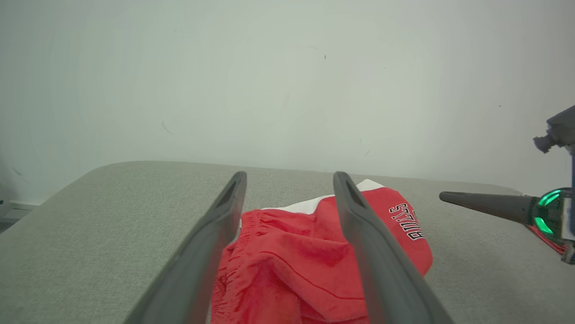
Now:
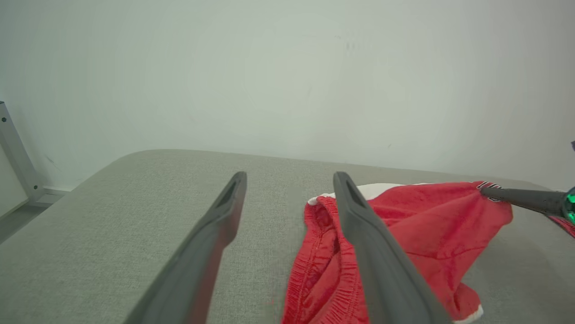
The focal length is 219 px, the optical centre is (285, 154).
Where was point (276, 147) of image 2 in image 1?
[256, 157]
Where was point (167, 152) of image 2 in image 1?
[141, 164]
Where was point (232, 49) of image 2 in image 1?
[209, 59]
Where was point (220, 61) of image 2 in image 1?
[198, 71]
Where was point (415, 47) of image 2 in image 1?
[388, 58]
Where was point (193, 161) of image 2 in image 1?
[168, 174]
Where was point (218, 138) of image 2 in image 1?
[197, 148]
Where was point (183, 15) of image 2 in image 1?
[158, 25]
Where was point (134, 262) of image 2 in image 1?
[100, 283]
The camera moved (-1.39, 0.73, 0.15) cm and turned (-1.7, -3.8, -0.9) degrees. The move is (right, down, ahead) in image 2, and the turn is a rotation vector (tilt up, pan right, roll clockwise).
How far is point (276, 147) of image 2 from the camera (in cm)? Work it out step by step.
In image 1: (256, 157)
Lens distortion: small
With the camera's turn undone = (256, 157) rotated by (1.7, 3.8, 0.9) degrees = (271, 150)
Parallax in x = 271 − 276 = -5 px, too small to triangulate
Depth ≈ 61.1 cm
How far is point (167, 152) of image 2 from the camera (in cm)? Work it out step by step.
In image 1: (141, 164)
Lens distortion: small
With the camera's turn undone = (141, 164) rotated by (1.7, 3.8, 0.9) degrees = (161, 155)
Parallax in x = 161 − 167 = -6 px, too small to triangulate
Depth ≈ 44.2 cm
